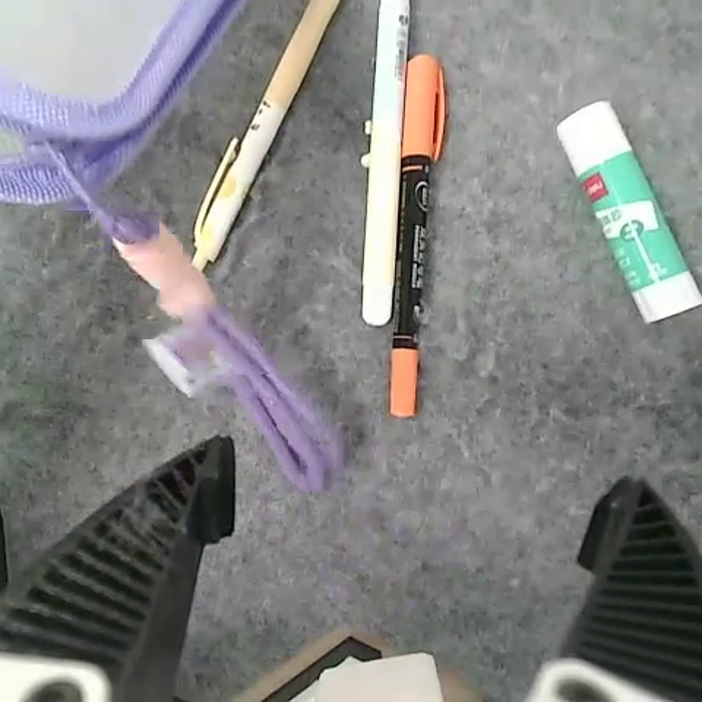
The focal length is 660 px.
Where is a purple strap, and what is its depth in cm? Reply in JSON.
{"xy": [263, 386], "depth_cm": 26.6}
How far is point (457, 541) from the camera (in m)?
0.25
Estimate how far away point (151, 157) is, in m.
0.28
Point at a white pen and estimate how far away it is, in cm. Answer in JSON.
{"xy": [382, 163], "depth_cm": 25.9}
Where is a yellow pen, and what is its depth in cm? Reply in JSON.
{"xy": [263, 123], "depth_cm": 27.0}
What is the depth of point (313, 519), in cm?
25.8
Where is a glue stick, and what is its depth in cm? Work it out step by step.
Position in the image: (628, 212)
Edges: (579, 108), (676, 315)
Apparent size = sqrt((676 - 579)**2 + (315 - 108)**2) = 229 px
Physical size ~ 8.4 cm
Distance = focal length * physical size / apparent size = 660 * 8.4 / 229 = 24.2 cm
